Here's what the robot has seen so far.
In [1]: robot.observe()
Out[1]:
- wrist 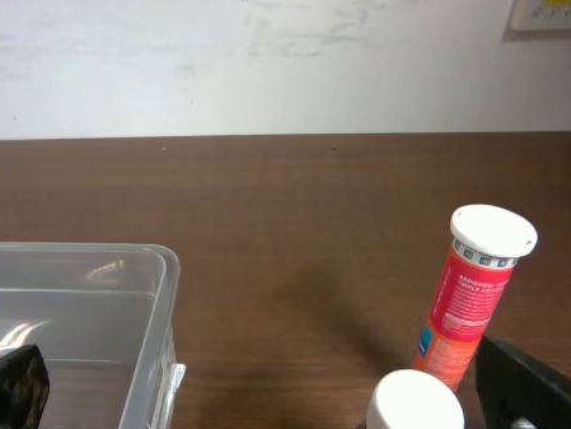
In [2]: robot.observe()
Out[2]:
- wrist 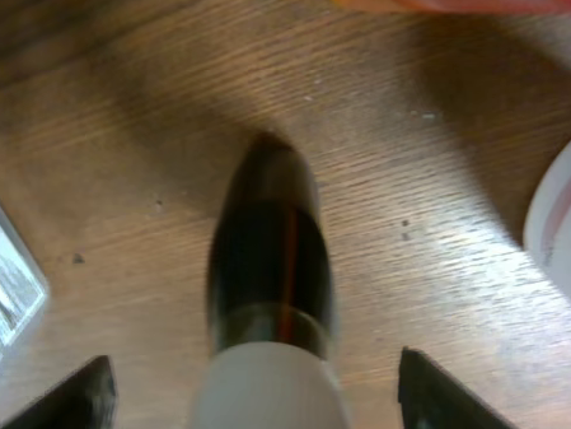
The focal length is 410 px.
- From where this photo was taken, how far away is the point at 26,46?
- 13.4 centimetres
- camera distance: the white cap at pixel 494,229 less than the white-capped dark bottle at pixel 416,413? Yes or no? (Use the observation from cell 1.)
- no
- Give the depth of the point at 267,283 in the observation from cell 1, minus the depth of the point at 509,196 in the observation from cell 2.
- 18.3 centimetres
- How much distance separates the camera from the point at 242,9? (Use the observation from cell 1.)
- 51.0 centimetres
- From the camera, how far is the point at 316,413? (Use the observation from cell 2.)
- 6.9 centimetres
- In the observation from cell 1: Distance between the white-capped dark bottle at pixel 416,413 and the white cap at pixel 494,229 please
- 8.7 centimetres
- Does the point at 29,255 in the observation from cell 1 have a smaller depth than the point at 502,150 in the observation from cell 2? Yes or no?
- no
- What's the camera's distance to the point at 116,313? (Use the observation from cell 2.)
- 19.0 centimetres
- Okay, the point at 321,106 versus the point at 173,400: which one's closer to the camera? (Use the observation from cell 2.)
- the point at 321,106
